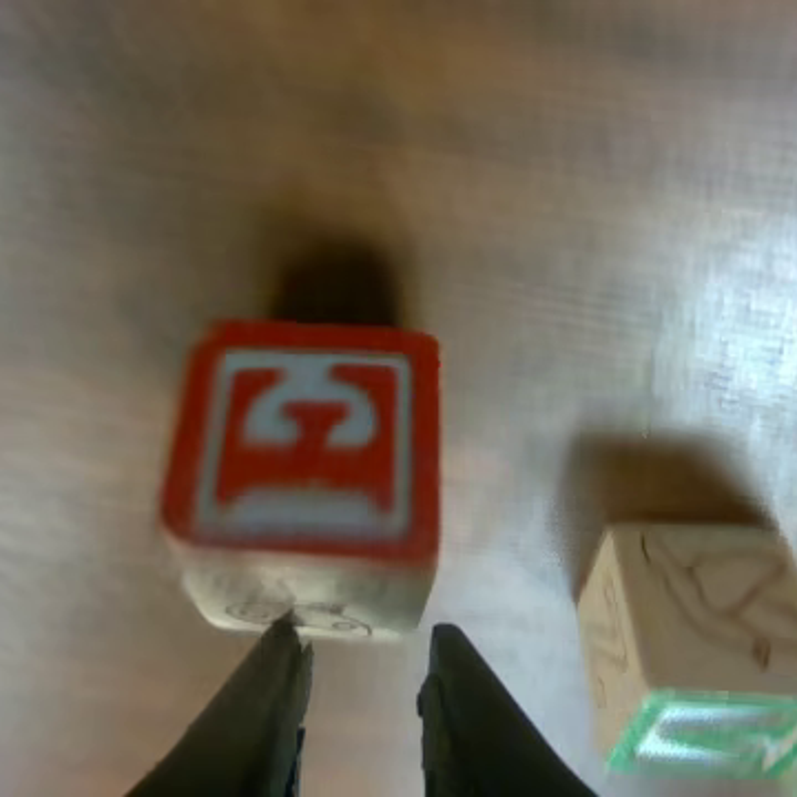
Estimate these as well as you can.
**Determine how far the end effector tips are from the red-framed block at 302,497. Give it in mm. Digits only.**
32

